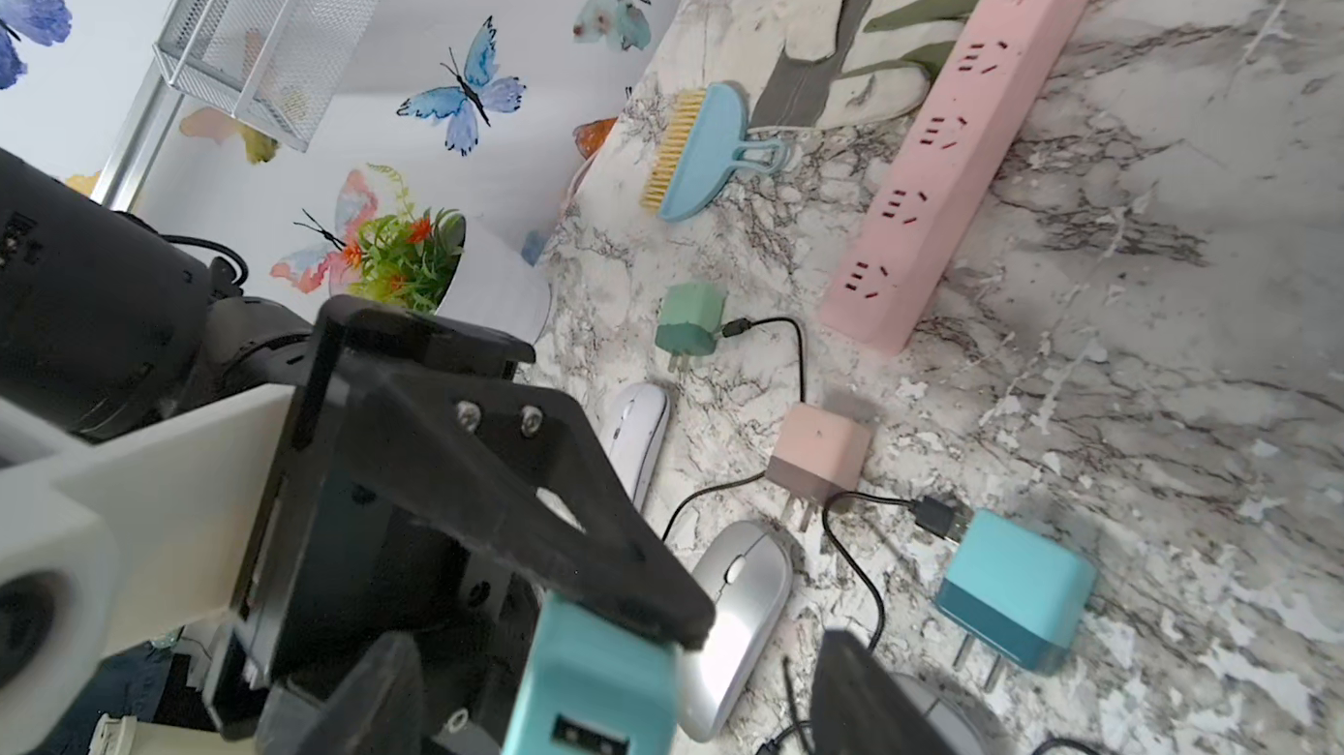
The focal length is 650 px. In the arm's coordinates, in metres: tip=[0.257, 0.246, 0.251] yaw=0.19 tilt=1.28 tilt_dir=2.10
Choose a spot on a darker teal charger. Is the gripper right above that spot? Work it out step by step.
Darker teal charger: at (1014, 592)
Going straight down, the gripper lands at: (600, 674)
Gap right in the picture ≈ -0.009 m (measured parallel to the ground, though from here the point appears right of the landing spot)
Gap up in the picture ≈ 0.056 m
Picture right, in the arm's axes = (cos(yaw), sin(yaw)) = (cos(0.19), sin(0.19)) = (0.982, 0.189)
Picture up, in the arm's axes = (-sin(yaw), cos(yaw)) = (-0.189, 0.982)
Move = gap right × picture right + gap up × picture up = -0.009 × (0.982, 0.189) + 0.056 × (-0.189, 0.982) = (-0.019, 0.053) m
Goal = tip + move = (0.257, 0.246) + (-0.019, 0.053) = (0.238, 0.299) m
Length of the move = √((-0.019)² + 0.053²) = 0.056 m
Lined up (within 0.02 m)? 0.056 ≥ 0.02, so no
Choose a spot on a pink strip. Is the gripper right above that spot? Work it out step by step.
Pink strip: at (969, 129)
Going straight down, the gripper lands at: (600, 674)
Gap right in the picture ≈ 0.047 m
Gap up in the picture ≈ 0.258 m
Picture right, in the arm's axes = (cos(yaw), sin(yaw)) = (cos(0.19), sin(0.19)) = (0.982, 0.189)
Picture up, in the arm's axes = (-sin(yaw), cos(yaw)) = (-0.189, 0.982)
Move = gap right × picture right + gap up × picture up = 0.047 × (0.982, 0.189) + 0.258 × (-0.189, 0.982) = (-0.003, 0.262) m
Goal = tip + move = (0.257, 0.246) + (-0.003, 0.262) = (0.254, 0.508) m
Length of the move = √((-0.003)² + 0.262²) = 0.262 m
Lined up (within 0.02 m)? 0.262 ≥ 0.02, so no
